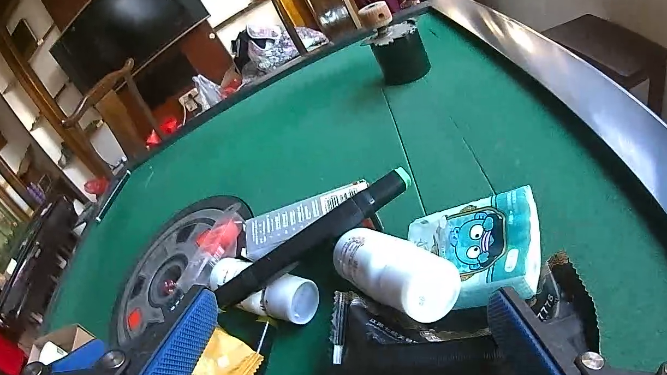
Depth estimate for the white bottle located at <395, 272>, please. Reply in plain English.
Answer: I'd estimate 144mm.
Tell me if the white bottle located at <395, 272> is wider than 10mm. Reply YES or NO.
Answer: YES
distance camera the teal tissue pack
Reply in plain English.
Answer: Close to 151mm.
